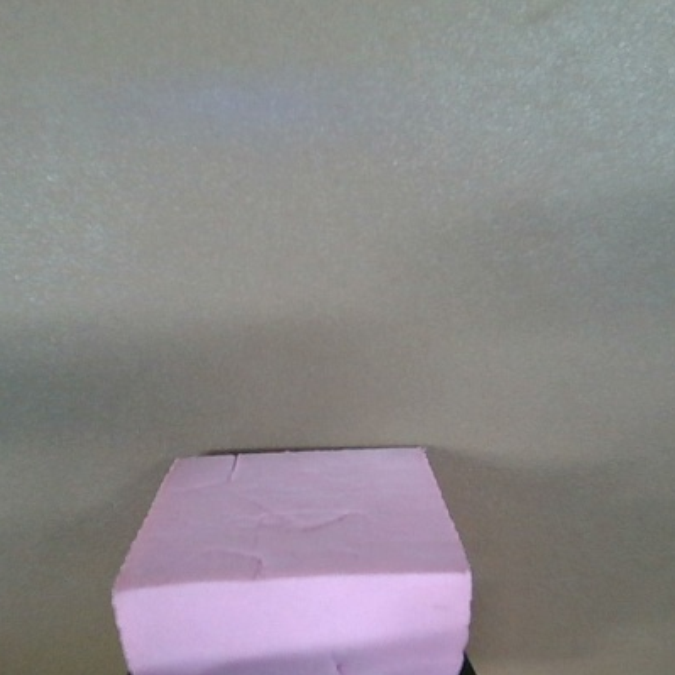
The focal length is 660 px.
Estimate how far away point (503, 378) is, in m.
0.168
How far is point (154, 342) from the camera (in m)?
0.167
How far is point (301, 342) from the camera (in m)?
0.166
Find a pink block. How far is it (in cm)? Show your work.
Position in the image: (291, 587)
Edge pixels: (120, 637), (466, 625)
Apparent size = sqrt((466 - 120)**2 + (637 - 625)**2) = 346 px
True size ~ 6.4 cm
Depth = focal length * true size / apparent size = 660 * 6.4 / 346 = 12.2 cm
